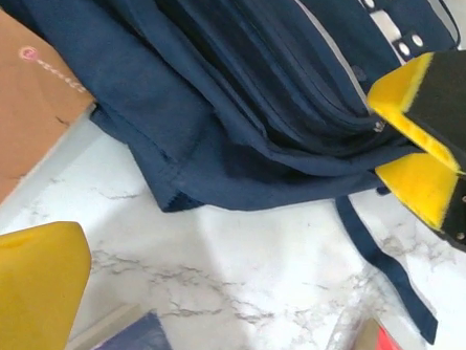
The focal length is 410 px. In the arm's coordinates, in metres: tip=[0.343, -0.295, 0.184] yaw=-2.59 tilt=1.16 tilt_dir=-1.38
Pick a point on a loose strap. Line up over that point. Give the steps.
Loose strap: pixel (385, 257)
Spot straight below the gripper: (88, 300)
Error right in the image ≈ 0.235 m
Error up in the image ≈ 0.052 m
Image right, in the arm's axes = (cos(yaw), sin(yaw)) = (cos(-2.59), sin(-2.59)) = (-0.852, -0.524)
Image up, in the arm's axes = (-sin(yaw), cos(yaw)) = (0.524, -0.852)
Move = error right · image right + error up · image up = 0.235 · (-0.852, -0.524) + 0.052 · (0.524, -0.852) = (-0.173, -0.167) m
Goal = tip + move = (0.343, -0.295) + (-0.173, -0.167) = (0.170, -0.462) m
Length of the move = √((-0.173)² + (-0.167)²) = 0.240 m
Already lined up (within 0.02 m)? 0.240 ≥ 0.02, so no
